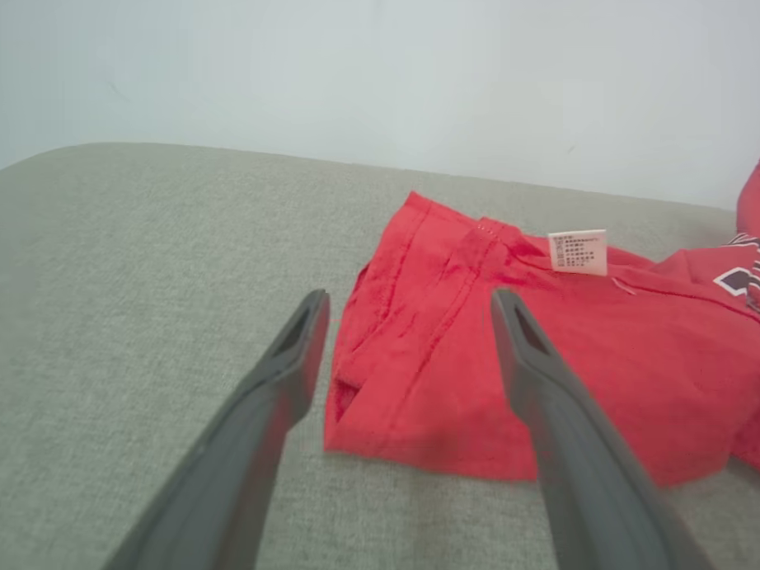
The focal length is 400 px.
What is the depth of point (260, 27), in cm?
45.7
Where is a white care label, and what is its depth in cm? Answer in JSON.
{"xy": [579, 247], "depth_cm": 20.4}
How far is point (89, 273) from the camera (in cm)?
21.7
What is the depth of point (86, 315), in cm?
19.4
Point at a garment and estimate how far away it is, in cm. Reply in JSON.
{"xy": [721, 346], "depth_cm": 16.1}
